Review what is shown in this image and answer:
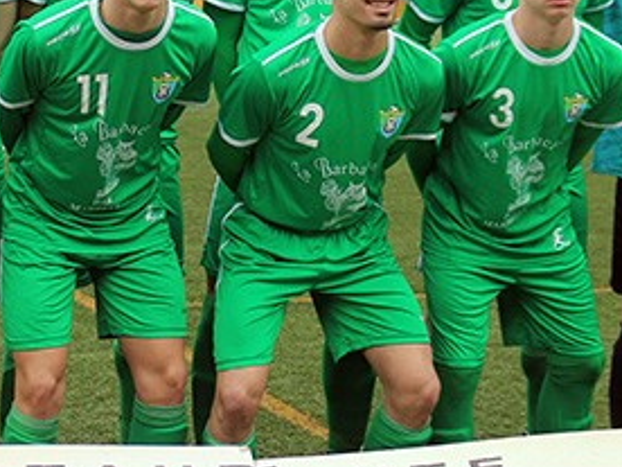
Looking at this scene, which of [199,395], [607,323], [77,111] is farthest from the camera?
[607,323]

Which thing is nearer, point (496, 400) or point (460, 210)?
point (460, 210)

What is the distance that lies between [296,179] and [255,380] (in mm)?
515

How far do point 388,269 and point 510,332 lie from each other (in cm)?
49

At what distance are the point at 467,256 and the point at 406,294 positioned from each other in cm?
22

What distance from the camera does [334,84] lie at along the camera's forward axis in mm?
4482

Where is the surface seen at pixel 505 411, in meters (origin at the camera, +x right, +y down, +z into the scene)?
(0.64, 0.59, 6.05)

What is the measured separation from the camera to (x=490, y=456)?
409 centimetres

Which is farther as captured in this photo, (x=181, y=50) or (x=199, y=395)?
(x=199, y=395)

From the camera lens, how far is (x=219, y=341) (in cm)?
454

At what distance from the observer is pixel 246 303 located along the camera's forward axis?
454 cm

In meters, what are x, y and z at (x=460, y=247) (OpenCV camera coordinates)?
(0.39, 0.03, 4.72)

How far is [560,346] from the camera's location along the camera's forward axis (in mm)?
4794

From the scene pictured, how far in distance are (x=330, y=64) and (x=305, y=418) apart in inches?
69.3

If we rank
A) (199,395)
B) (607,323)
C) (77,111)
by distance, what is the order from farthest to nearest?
1. (607,323)
2. (199,395)
3. (77,111)

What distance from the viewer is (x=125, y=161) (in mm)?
4526

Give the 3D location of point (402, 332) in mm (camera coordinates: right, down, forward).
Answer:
(227, 248, 4560)

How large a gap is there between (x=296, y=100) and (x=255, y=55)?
0.68 ft

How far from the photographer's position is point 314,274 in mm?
4552

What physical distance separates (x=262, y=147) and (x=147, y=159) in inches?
11.6

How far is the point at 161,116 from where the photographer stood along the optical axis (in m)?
4.56

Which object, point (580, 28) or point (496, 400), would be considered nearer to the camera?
point (580, 28)

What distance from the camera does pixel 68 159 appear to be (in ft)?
14.7
